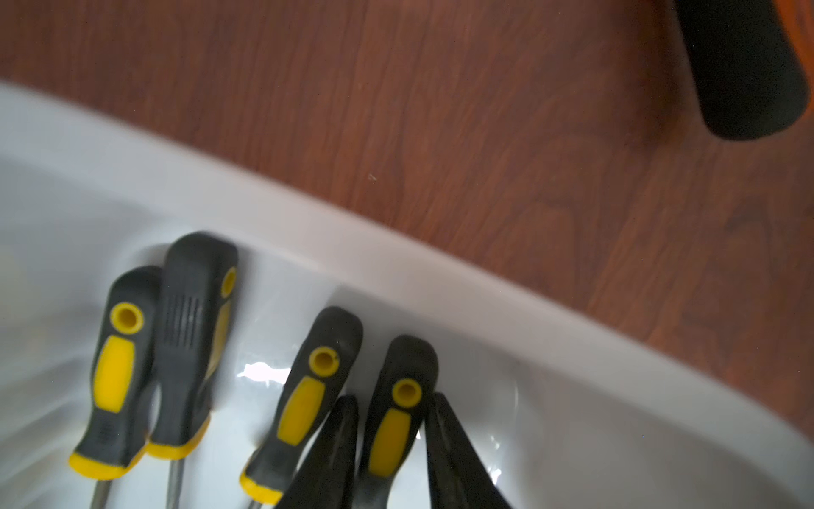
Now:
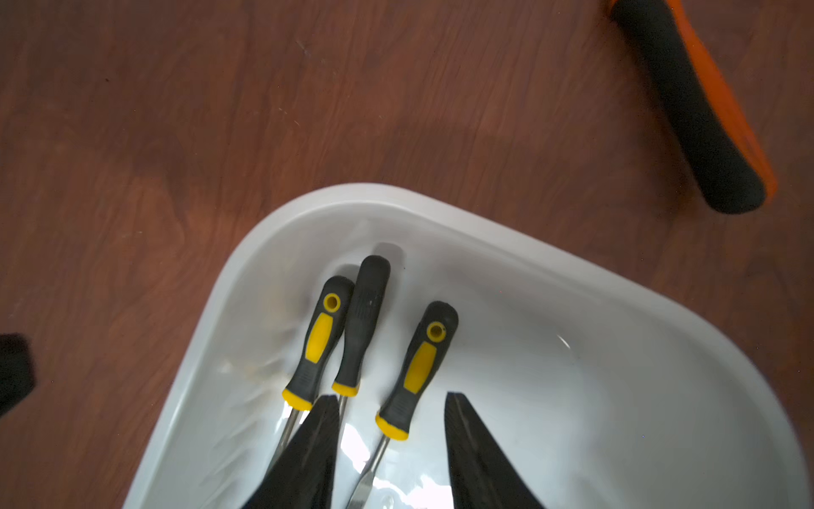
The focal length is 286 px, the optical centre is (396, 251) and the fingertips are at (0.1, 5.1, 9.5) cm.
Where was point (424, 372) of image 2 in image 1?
[307, 418]
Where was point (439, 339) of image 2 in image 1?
[329, 371]
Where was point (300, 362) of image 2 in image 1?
[93, 411]
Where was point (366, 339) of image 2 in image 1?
[198, 371]
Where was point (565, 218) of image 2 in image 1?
[507, 154]
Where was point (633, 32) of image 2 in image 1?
out of view
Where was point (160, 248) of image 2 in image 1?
out of view
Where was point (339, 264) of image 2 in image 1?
[146, 245]
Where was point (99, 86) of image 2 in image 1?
out of view
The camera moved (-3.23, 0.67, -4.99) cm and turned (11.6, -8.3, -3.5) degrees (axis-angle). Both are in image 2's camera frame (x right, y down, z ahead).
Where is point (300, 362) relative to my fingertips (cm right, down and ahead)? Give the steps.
Same point in image 1: (93, 411)
Lens distortion: small
With the camera's turn undone = (93, 411) rotated by (-11.6, 8.3, 3.5) degrees = (129, 449)
Shift in x = 129 − 300 = -171 px
Pixels from centre = 129 − 396 = -267 px
Depth = (focal length × move right − pixels from centre × move ahead) / shift = (286 × (-3.23) − (-267) × (-4.99)) / (-171) = (-923.78 − 1332.33) / (-171) = -2256.11 / (-171) = 13.2 cm
Right of the camera ≈ -4.4 cm
Down from the camera ≈ 4.8 cm
Offset = (right, down, depth) − fingertips = (-4.4, 4.8, 13.2) − (0.1, 5.1, 9.5) = (-4.5, -0.3, 3.7) cm
Between the fingers? no
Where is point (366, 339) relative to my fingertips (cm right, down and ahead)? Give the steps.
Same point in image 1: (198, 371)
Lens distortion: small
With the camera's turn undone = (198, 371) rotated by (-11.6, 8.3, 3.5) degrees = (229, 419)
Shift in x = 229 − 366 = -137 px
Pixels from centre = 229 − 396 = -167 px
Depth = (focal length × move right − pixels from centre × move ahead) / shift = (286 × (-3.23) − (-167) × (-4.99)) / (-137) = (-923.78 − 833.33) / (-137) = -1757.11 / (-137) = 12.8 cm
Right of the camera ≈ -1.4 cm
Down from the camera ≈ 3.7 cm
Offset = (right, down, depth) − fingertips = (-1.4, 3.7, 12.8) − (0.1, 5.1, 9.5) = (-1.5, -1.4, 3.3) cm
Between the fingers? no
